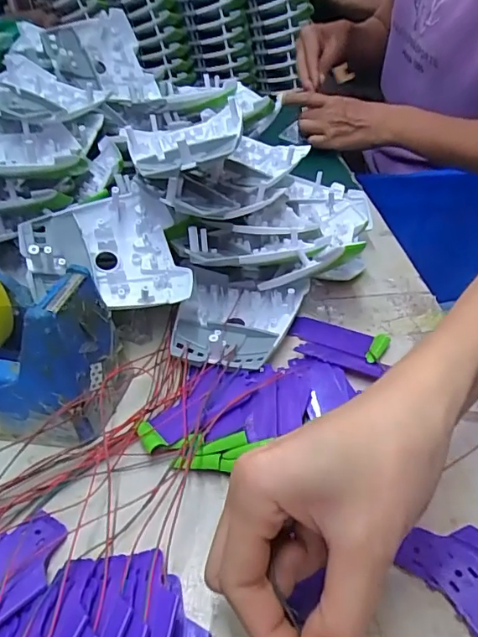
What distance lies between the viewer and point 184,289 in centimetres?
36.5

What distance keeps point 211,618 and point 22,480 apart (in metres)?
0.129

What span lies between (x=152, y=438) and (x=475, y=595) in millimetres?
181

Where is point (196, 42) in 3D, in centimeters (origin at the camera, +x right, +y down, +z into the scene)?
(-7.2, -47.2, 85.6)

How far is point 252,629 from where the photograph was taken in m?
0.192

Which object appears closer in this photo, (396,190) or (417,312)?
(417,312)

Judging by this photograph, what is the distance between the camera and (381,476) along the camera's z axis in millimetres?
188

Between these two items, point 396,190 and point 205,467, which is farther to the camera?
point 396,190

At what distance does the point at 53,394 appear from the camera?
0.934ft

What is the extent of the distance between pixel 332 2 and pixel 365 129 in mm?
701

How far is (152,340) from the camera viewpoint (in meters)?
0.388

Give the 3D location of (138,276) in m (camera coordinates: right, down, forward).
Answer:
(-0.074, -0.031, 0.371)

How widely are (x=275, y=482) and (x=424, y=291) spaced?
293 mm

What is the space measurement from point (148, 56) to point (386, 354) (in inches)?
30.14

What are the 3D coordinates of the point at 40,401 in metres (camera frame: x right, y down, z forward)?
(-0.115, 0.048, 0.290)

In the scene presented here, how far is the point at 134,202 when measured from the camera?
0.386 meters

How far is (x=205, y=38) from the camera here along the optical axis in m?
0.846

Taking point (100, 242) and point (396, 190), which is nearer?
point (100, 242)

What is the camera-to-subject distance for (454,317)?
25.5 centimetres

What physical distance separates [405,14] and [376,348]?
610mm

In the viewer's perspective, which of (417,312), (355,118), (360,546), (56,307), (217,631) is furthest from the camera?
(355,118)

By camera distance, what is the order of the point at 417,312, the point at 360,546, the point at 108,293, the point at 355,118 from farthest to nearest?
the point at 355,118
the point at 417,312
the point at 108,293
the point at 360,546

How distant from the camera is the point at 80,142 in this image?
43.0cm
